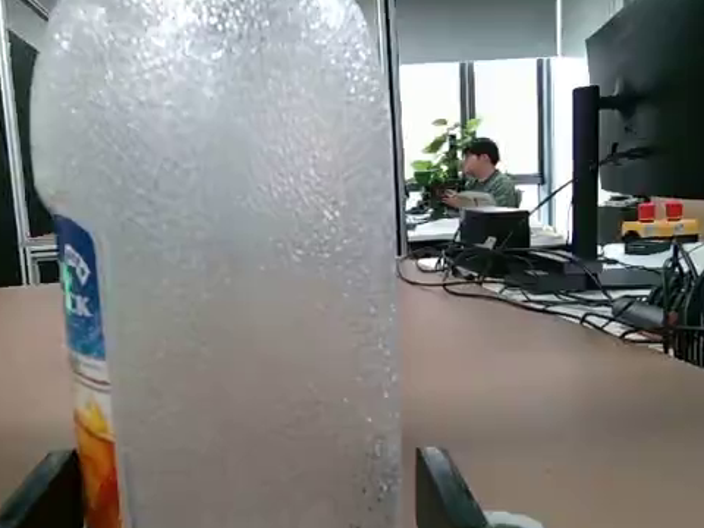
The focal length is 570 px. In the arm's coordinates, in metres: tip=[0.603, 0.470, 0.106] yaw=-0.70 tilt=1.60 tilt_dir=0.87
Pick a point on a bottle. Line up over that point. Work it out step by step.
Bottle: pixel (213, 128)
Going straight down, the gripper lands: below the image
Gap right in the image ≈ 0.000 m
Gap up in the image ≈ -0.042 m, after correcting for the viewing angle (in raw pixels, the point is above the landing spot)
Image right, in the arm's axes = (cos(yaw), sin(yaw)) = (cos(-0.70), sin(-0.70)) = (0.765, -0.644)
Image up, in the arm's axes = (-sin(yaw), cos(yaw)) = (0.644, 0.765)
Move = gap right · image right + gap up · image up = 0.000 · (0.765, -0.644) + (-0.042) · (0.644, 0.765) = (-0.027, -0.032) m
Target = tip + move = (0.603, 0.470) + (-0.027, -0.032) = (0.576, 0.438) m
Length of the move = √((-0.027)² + (-0.032)²) = 0.042 m
Lined up before moving (within 0.02 m)? 0.042 ≥ 0.02, so no
